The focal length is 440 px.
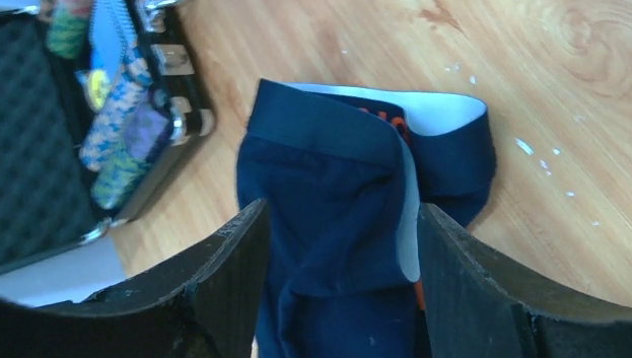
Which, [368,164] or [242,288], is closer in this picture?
[242,288]

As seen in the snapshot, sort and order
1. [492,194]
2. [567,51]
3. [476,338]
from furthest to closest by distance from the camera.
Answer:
[492,194] > [567,51] > [476,338]

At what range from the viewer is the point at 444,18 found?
20.2 centimetres

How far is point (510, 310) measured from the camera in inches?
2.59

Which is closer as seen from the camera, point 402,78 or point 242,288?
point 242,288

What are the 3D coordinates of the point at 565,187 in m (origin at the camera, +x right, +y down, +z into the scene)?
(0.103, 0.003, 0.174)

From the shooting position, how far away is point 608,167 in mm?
161

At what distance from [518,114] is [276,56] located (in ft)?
0.553

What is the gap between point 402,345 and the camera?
0.190m

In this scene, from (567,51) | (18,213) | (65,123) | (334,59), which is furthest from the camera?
(65,123)

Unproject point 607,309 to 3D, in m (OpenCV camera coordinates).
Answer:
(0.045, 0.020, 0.065)

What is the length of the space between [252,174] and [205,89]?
0.512 ft

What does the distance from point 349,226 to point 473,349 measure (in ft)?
0.398

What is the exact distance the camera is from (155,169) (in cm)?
39.0

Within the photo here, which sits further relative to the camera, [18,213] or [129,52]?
[18,213]

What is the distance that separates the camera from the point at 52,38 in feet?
1.628

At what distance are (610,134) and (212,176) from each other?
0.972 ft

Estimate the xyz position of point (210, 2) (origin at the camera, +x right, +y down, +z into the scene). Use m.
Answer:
(-0.082, -0.138, 0.343)

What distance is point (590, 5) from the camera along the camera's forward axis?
15.6 cm

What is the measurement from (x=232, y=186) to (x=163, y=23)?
0.142 m

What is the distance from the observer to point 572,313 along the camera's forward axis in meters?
0.061

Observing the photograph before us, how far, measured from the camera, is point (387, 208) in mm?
201

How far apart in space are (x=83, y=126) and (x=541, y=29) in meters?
0.476
